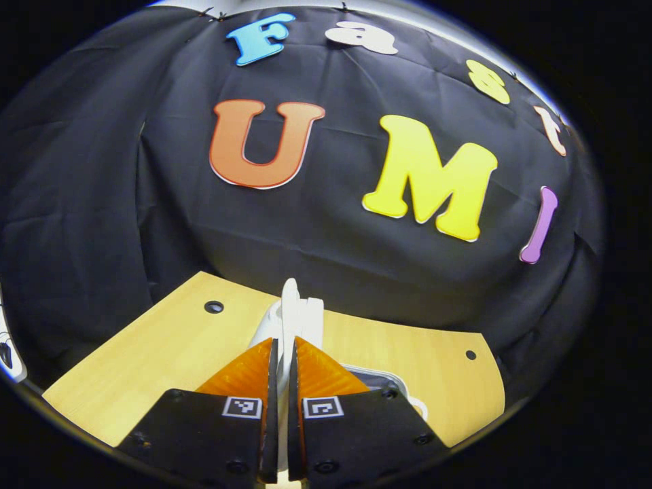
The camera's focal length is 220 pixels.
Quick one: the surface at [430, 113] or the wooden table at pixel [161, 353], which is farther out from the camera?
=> the surface at [430, 113]
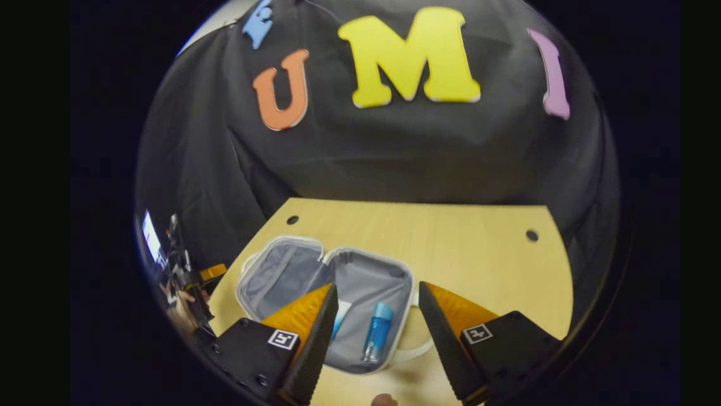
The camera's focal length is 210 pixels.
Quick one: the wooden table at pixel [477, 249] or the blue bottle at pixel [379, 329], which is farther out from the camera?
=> the wooden table
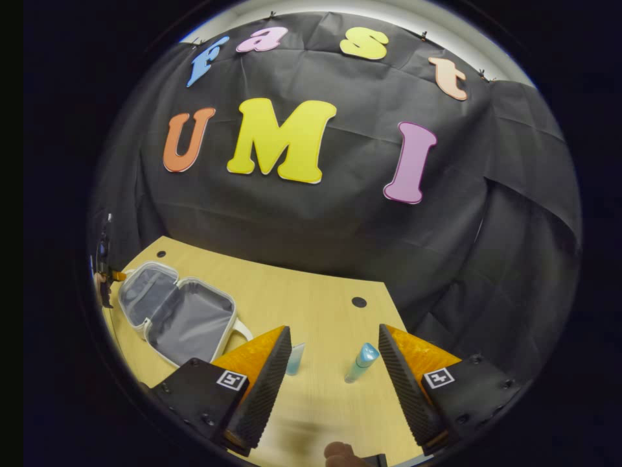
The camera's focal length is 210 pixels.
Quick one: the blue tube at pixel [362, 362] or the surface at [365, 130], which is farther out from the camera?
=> the surface at [365, 130]
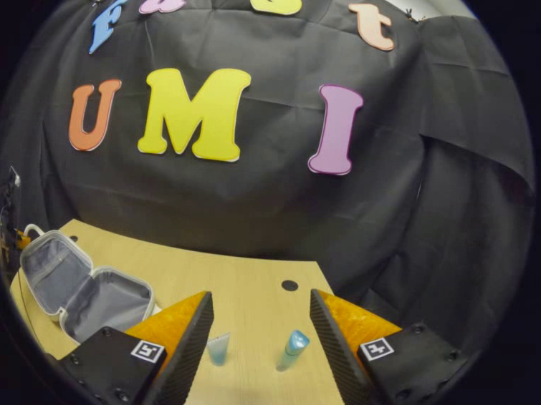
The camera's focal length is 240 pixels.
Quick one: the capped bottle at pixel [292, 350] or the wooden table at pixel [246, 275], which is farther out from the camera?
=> the wooden table
